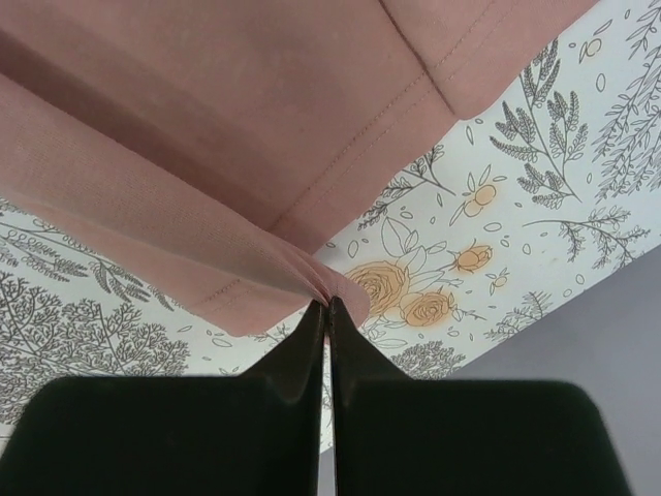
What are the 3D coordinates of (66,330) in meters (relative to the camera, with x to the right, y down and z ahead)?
(-0.119, 0.035, 0.181)

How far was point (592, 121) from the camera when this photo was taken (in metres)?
0.17

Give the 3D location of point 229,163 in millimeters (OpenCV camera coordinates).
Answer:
(-37, -32, 148)

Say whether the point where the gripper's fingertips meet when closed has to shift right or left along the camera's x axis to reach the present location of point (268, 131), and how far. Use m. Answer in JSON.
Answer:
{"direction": "left", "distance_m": 0.021}

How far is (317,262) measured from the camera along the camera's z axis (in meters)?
0.16

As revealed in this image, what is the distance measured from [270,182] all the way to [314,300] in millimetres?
49

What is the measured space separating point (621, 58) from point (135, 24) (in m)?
0.17

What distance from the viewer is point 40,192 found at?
12.9 centimetres

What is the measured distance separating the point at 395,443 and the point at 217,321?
0.560ft

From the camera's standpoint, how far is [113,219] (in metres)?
0.14

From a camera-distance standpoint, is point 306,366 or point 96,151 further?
point 96,151

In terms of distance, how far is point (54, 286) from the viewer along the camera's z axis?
16.5 centimetres

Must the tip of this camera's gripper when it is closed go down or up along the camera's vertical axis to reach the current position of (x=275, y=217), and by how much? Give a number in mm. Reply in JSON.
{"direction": "up", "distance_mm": 33}

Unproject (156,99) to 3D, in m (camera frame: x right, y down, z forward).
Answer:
(-0.056, -0.049, 0.129)

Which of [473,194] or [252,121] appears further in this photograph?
[473,194]

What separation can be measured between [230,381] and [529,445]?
0.02m

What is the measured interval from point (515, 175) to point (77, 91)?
172 millimetres

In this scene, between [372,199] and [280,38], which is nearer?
[280,38]

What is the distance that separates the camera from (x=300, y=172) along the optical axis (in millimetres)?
157

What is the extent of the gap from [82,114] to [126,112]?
0.043 ft

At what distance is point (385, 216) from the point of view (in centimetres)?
18.0

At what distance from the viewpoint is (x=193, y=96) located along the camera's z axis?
0.13 meters

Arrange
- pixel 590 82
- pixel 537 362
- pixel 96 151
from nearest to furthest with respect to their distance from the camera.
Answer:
pixel 96 151 < pixel 590 82 < pixel 537 362

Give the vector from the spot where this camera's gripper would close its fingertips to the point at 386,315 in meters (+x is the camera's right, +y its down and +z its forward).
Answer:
(0.032, 0.015, 0.074)

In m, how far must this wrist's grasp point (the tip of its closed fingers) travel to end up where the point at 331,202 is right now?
0.04

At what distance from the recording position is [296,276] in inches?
5.87

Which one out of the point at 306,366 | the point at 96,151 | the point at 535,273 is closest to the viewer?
the point at 306,366
